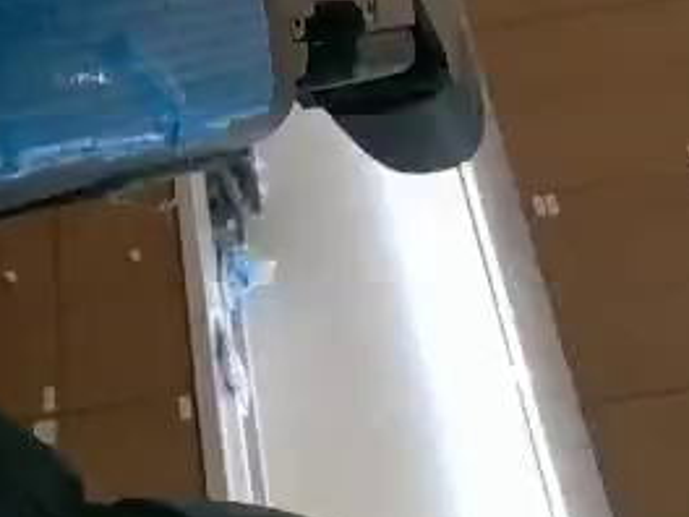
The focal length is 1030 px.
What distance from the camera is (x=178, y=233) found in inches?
92.95

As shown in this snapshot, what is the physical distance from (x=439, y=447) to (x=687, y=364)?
55.5cm

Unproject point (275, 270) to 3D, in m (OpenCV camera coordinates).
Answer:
(-0.176, 0.033, 2.606)

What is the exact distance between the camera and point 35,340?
2211 millimetres

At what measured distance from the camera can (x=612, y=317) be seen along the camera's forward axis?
2.153 metres

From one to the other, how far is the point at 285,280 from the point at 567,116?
784 millimetres

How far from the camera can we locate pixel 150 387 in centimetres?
212.3

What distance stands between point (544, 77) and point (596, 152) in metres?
0.264

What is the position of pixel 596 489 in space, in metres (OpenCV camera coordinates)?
(0.499, 0.459, 2.010)

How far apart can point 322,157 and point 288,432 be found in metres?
0.829

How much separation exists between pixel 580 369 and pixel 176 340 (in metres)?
0.850

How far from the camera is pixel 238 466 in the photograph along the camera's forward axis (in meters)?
2.099

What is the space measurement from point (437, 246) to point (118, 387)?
885 mm

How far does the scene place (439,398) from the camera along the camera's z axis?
2.334m

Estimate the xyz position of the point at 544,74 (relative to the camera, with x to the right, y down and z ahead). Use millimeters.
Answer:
(482, -440, 2565)

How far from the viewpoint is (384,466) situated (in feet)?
7.365

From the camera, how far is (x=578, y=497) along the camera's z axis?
78.81 inches

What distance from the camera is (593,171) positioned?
7.809 ft
